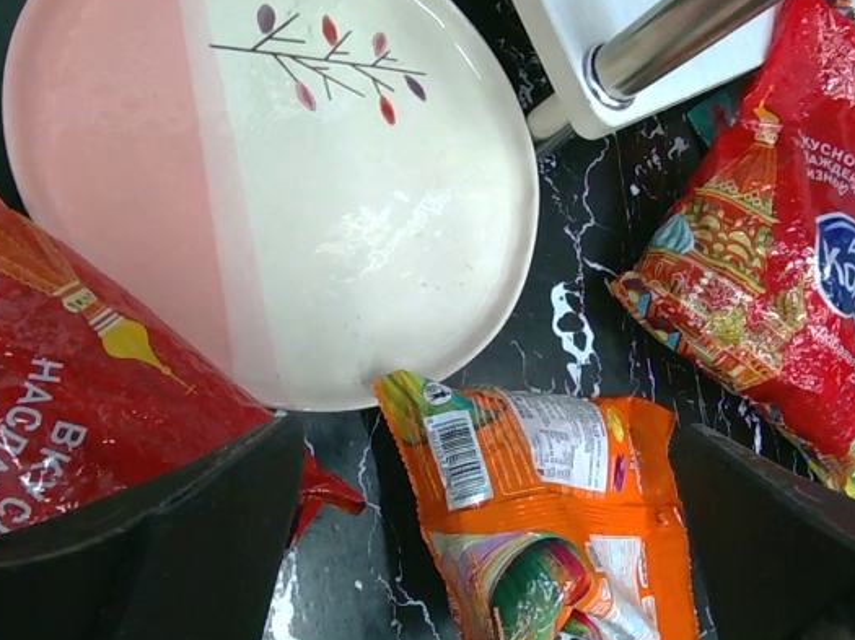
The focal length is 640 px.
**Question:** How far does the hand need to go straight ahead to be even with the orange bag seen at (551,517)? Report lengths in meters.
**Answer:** 0.024 m or so.

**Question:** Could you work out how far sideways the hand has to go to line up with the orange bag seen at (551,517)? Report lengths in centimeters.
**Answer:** Best guess: 2.1 cm right.

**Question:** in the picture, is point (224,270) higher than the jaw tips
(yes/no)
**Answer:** Yes.

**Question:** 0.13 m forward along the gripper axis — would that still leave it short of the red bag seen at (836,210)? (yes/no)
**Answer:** yes

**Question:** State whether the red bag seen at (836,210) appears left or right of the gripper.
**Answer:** Confirmed: right.

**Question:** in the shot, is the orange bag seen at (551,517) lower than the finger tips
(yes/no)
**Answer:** Yes.

